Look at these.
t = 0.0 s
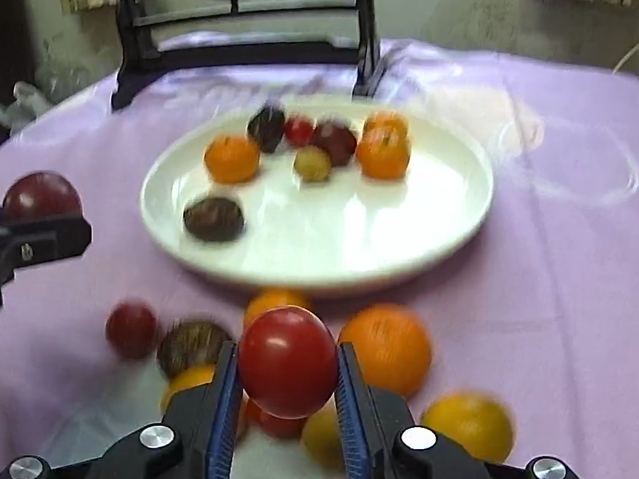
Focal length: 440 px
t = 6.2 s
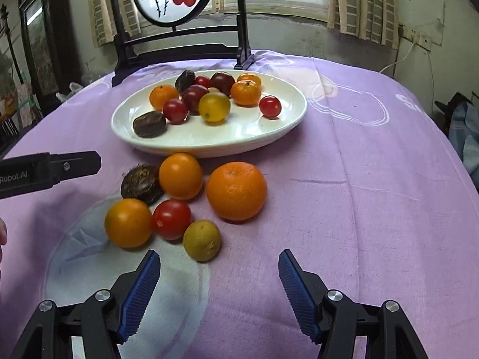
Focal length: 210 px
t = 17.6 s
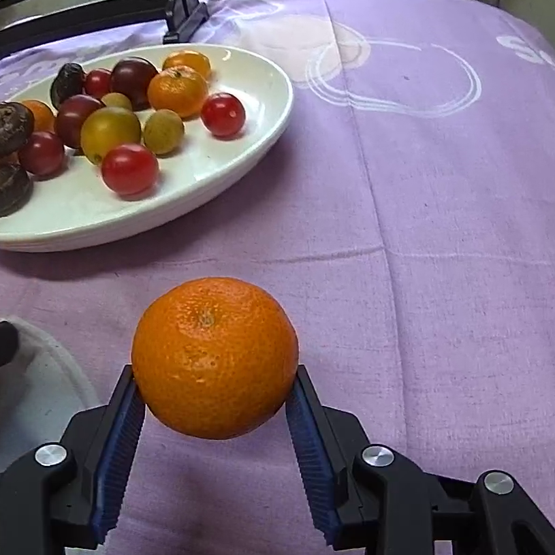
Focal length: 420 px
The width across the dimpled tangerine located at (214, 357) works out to 4.5 cm.
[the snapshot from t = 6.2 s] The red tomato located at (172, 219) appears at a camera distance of 14.5 cm.
